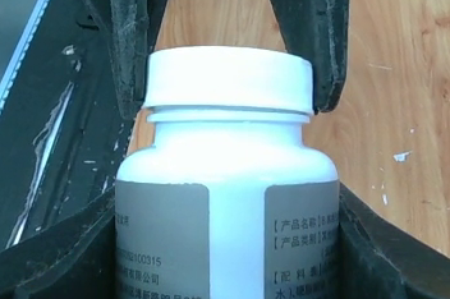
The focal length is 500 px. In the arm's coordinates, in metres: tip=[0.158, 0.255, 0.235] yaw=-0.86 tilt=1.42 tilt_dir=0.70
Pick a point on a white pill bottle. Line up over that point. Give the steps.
White pill bottle: pixel (228, 203)
Spot straight below the gripper: (233, 188)
Error right in the picture: about -0.001 m
Error up in the picture: about -0.027 m
Picture right, in the arm's axes = (cos(yaw), sin(yaw)) = (cos(-0.86), sin(-0.86)) = (0.652, -0.758)
Picture up, in the arm's axes = (-sin(yaw), cos(yaw)) = (0.758, 0.652)
Move = error right * picture right + error up * picture up = -0.001 * (0.652, -0.758) + (-0.027) * (0.758, 0.652) = (-0.021, -0.017) m
Goal = tip + move = (0.158, 0.255) + (-0.021, -0.017) = (0.137, 0.238) m
Distance to move = sqrt((-0.021)^2 + (-0.017)^2) = 0.027 m
Already lined up (within 0.02 m)? 0.027 >= 0.02, so no
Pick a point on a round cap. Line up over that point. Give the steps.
Round cap: pixel (220, 76)
Spot straight below the gripper: (233, 188)
Error right in the picture: about -0.003 m
Error up in the picture: about -0.003 m
Picture right, in the arm's axes = (cos(yaw), sin(yaw)) = (cos(-0.86), sin(-0.86)) = (0.652, -0.758)
Picture up, in the arm's axes = (-sin(yaw), cos(yaw)) = (0.758, 0.652)
Move = error right * picture right + error up * picture up = -0.003 * (0.652, -0.758) + (-0.003) * (0.758, 0.652) = (-0.004, 0.000) m
Goal = tip + move = (0.158, 0.255) + (-0.004, 0.000) = (0.154, 0.255) m
Distance to move = sqrt((-0.004)^2 + 0.000^2) = 0.004 m
Already lined up (within 0.02 m)? 0.004 < 0.02, so yes
